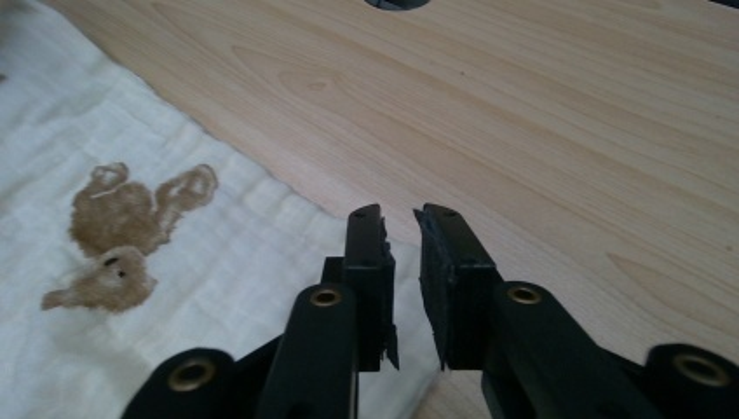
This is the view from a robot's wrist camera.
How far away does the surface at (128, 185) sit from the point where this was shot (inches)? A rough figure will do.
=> ~7 in
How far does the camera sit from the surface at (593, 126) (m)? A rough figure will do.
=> ~0.18 m
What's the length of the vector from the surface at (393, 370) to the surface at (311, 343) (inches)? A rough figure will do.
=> ~3 in
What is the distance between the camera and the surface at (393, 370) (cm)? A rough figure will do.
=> ~13 cm
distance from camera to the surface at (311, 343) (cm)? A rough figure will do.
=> ~6 cm
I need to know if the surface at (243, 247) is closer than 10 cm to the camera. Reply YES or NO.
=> NO
